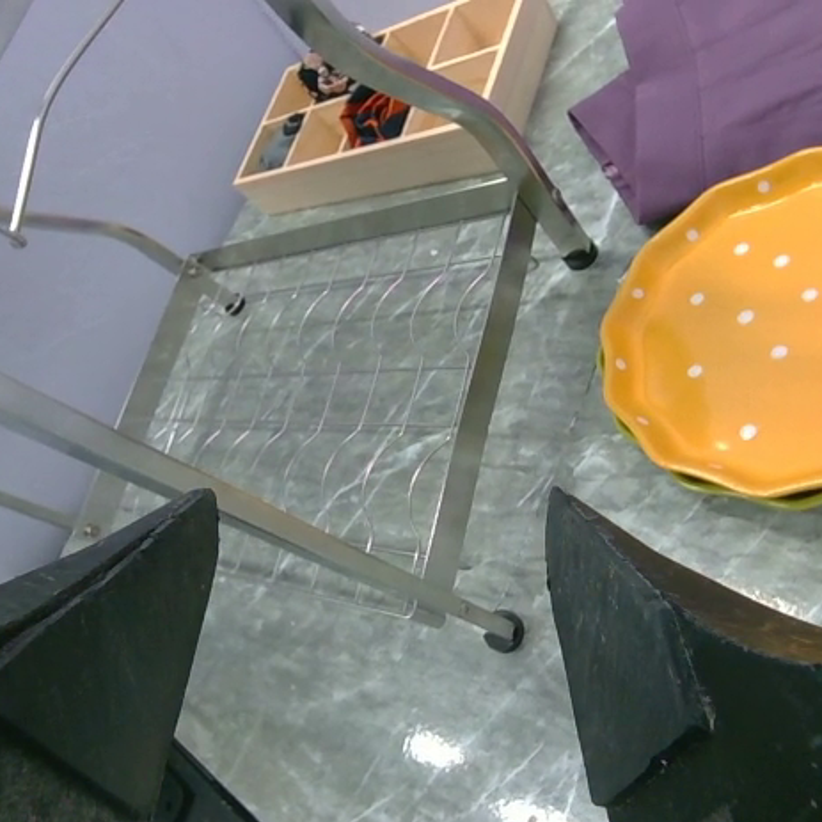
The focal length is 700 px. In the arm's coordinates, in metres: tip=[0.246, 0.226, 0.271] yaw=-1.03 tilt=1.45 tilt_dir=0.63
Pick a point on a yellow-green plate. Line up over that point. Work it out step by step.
Yellow-green plate: at (815, 494)
Where the gripper would land: (717, 694)
Offset right in the picture ~ 0.066 m
Offset up in the picture ~ 0.077 m
Picture right, in the arm's axes = (cos(yaw), sin(yaw)) = (cos(-1.03), sin(-1.03)) = (0.515, -0.857)
Picture up, in the arm's axes = (-sin(yaw), cos(yaw)) = (0.857, 0.515)
Move = offset right * picture right + offset up * picture up = 0.066 * (0.515, -0.857) + 0.077 * (0.857, 0.515) = (0.100, -0.017) m
Target = tip + move = (0.246, 0.226) + (0.100, -0.017) = (0.346, 0.209) m
Distance to move = sqrt(0.100**2 + (-0.017)**2) = 0.101 m
Already lined up (within 0.02 m)? 0.101 >= 0.02, so no
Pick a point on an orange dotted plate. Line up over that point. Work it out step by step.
Orange dotted plate: at (796, 320)
Where the gripper would land: (717, 694)
Offset right in the picture ~ 0.083 m
Offset up in the picture ~ 0.167 m
Picture right, in the arm's axes = (cos(yaw), sin(yaw)) = (cos(-1.03), sin(-1.03)) = (0.515, -0.857)
Picture up, in the arm's axes = (-sin(yaw), cos(yaw)) = (0.857, 0.515)
Move = offset right * picture right + offset up * picture up = 0.083 * (0.515, -0.857) + 0.167 * (0.857, 0.515) = (0.186, 0.015) m
Target = tip + move = (0.246, 0.226) + (0.186, 0.015) = (0.432, 0.241) m
Distance to move = sqrt(0.186**2 + 0.015**2) = 0.187 m
Already lined up (within 0.02 m)? 0.187 >= 0.02, so no
